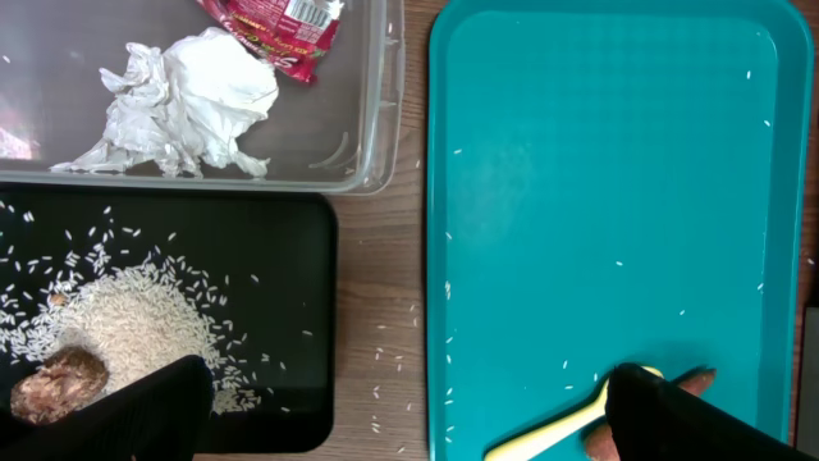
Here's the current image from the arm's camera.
What's the tool-frame vertical offset between the gripper's line and the red wrapper? Answer in a sentence. -> The up/down offset of the red wrapper from the tool axis, in the tool frame, is 7.1 cm up.
Along the hand's up/down axis, how far is the teal tray at column 618, row 108 from the gripper's pointing line? Answer in a sentence. -> In the wrist camera image, the vertical offset of the teal tray at column 618, row 108 from the gripper's pointing line is 1.5 cm up.
Determine whether the black tray at column 262, row 234 is within 10 cm of the end-effector fingertips. -> nope
